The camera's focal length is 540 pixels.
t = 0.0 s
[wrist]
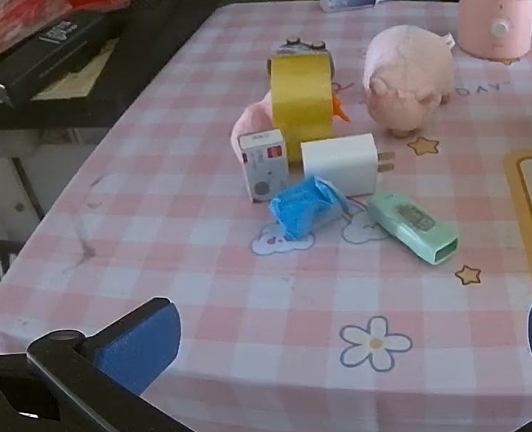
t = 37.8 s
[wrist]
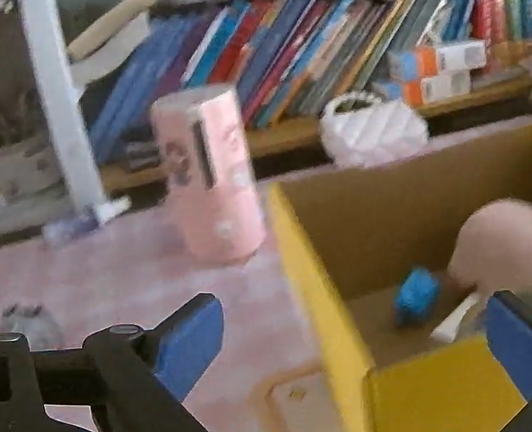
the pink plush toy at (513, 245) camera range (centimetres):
35
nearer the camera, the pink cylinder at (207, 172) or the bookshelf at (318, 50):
pink cylinder
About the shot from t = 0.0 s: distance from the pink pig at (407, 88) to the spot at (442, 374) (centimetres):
23
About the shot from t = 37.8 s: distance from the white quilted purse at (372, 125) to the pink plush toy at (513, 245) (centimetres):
37
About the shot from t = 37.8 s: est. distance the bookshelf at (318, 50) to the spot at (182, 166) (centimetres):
37
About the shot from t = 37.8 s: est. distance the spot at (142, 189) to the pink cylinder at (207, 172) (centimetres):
27
